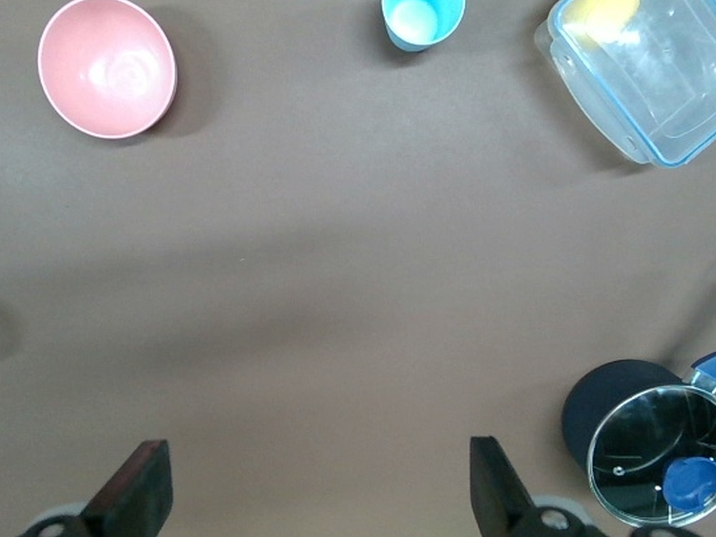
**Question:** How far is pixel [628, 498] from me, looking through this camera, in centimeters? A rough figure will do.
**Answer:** 58 centimeters

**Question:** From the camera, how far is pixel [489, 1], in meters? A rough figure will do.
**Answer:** 0.53 meters

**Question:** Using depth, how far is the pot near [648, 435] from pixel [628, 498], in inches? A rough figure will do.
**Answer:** 3 inches

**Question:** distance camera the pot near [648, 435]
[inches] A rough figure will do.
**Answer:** 24 inches

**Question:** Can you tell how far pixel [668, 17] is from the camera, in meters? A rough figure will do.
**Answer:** 0.49 meters

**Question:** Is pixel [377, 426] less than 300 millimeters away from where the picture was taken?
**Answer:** no

